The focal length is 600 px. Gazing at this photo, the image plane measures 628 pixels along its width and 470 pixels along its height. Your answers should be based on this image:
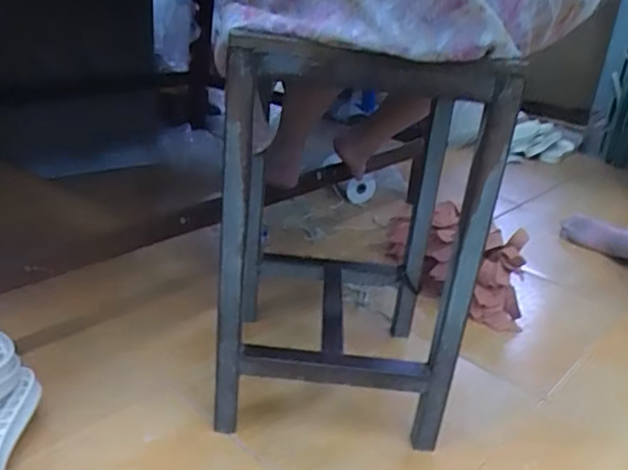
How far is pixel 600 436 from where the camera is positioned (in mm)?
870

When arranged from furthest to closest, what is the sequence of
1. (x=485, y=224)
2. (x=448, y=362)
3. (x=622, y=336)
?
1. (x=622, y=336)
2. (x=448, y=362)
3. (x=485, y=224)

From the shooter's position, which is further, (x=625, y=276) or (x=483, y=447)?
(x=625, y=276)

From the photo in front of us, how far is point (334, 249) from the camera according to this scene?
1.37 metres

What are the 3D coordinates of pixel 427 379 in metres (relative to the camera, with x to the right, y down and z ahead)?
(0.141, 0.180, 0.751)

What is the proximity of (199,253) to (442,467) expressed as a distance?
645 mm

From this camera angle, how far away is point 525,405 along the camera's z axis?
91.6 centimetres

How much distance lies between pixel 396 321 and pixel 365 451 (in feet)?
0.95

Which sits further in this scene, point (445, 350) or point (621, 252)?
point (621, 252)

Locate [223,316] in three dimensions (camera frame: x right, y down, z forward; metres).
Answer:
(-0.106, 0.096, 0.705)

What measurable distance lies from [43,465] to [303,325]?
46.2cm

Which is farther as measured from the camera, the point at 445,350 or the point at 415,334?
the point at 415,334

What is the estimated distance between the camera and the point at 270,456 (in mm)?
780

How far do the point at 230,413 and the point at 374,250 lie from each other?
0.68 meters

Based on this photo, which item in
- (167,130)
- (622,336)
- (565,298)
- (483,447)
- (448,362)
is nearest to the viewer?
(448,362)

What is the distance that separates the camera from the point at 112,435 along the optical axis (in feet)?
2.54

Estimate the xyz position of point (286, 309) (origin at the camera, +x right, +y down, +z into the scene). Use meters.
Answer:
(-0.048, 0.128, 1.034)

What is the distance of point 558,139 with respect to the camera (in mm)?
2369

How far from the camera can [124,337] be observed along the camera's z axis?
1.00 metres

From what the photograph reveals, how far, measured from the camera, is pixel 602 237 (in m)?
1.48

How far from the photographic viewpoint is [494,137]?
2.021 ft

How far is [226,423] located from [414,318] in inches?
15.22

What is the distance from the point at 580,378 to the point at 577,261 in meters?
0.52
